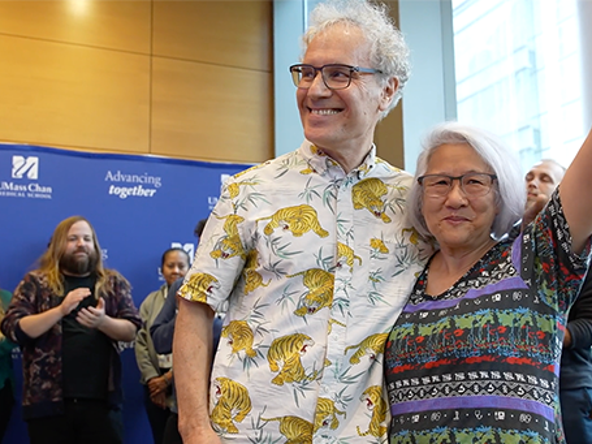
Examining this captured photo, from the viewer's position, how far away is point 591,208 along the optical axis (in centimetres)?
121

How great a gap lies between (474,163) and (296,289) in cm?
44

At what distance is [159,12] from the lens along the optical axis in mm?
5591

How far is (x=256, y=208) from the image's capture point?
148 cm

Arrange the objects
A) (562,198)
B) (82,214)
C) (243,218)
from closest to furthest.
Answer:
(562,198)
(243,218)
(82,214)

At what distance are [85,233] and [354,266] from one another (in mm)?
2666

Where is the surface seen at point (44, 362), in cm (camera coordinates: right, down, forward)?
(-124, 69, 353)

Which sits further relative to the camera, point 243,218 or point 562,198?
point 243,218

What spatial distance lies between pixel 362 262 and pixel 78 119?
419 cm

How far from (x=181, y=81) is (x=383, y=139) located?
2.28 metres

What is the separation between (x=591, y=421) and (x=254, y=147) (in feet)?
12.5

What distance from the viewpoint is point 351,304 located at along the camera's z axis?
1.43 m

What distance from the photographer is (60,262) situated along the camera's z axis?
12.4 feet

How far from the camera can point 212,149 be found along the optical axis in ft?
18.4

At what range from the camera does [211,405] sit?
142 centimetres

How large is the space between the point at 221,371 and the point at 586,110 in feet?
7.37

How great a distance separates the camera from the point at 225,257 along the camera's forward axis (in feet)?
4.80

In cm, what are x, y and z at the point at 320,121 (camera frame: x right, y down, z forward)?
(5, -21, 151)

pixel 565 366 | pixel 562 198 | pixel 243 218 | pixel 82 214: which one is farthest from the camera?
pixel 82 214

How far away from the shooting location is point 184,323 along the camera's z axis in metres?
1.46

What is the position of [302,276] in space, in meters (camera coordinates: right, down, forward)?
(0.01, 0.11, 1.45)

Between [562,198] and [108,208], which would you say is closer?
[562,198]

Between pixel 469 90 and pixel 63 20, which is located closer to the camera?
pixel 469 90
